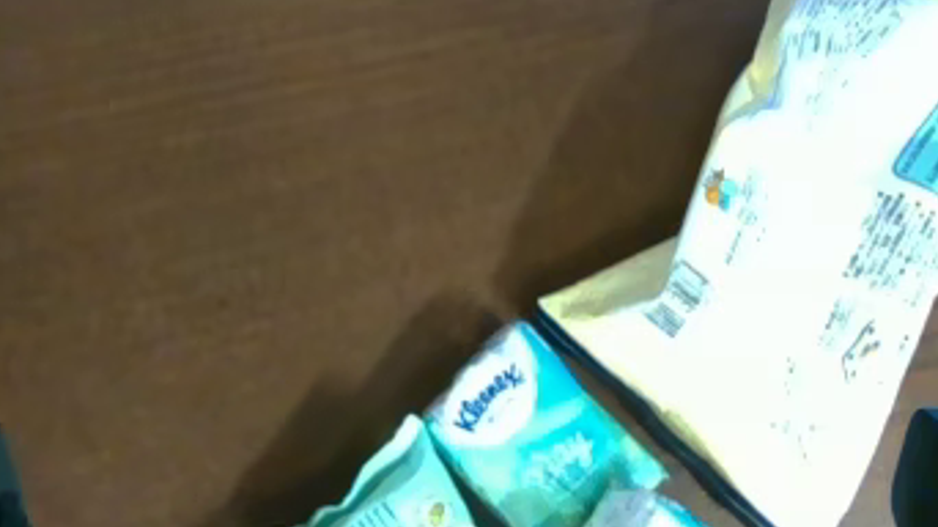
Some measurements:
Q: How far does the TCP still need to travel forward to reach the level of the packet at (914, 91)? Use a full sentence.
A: The axial distance from the jaws to the packet at (914, 91) is 23.9cm.
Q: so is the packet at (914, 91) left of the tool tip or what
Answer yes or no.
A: No
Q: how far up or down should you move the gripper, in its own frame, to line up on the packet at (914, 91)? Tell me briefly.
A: You'd move 5.4cm down.
